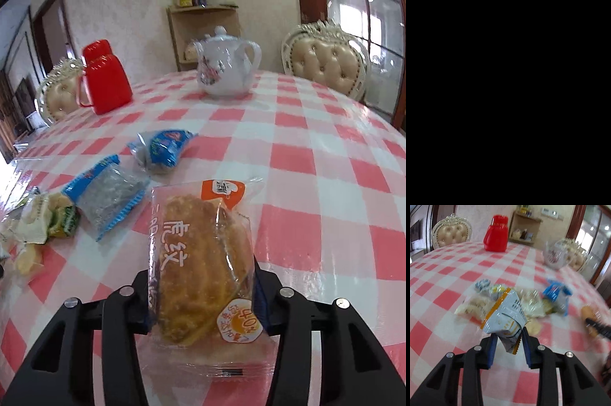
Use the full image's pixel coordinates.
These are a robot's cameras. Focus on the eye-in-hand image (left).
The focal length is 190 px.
What is the true 3D distance from the bread packet located at [203, 268] to the blue-edged grey packet located at [108, 196]?
0.124 m
the depth at the red jug located at [103, 77]?
0.397 m
What's the z-distance of point [326, 131] from the camera?
0.245 m
How far apart are the red jug located at [103, 77] and the white teapot located at [225, 70] in real space, point to point?
0.341 m
I'd like the distance from the camera to the blue-edged grey packet located at [108, 196].
0.164 m
